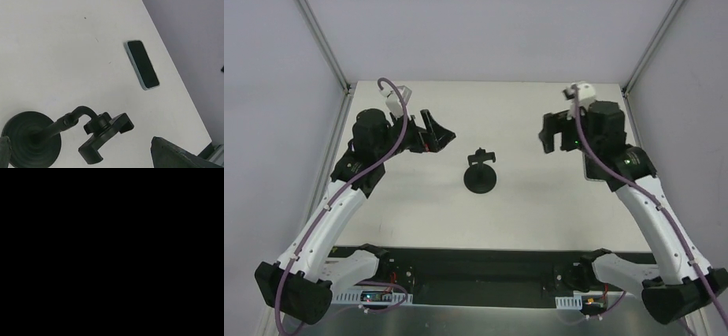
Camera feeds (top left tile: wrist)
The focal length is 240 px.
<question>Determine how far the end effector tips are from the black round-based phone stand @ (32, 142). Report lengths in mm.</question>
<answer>290 mm</answer>
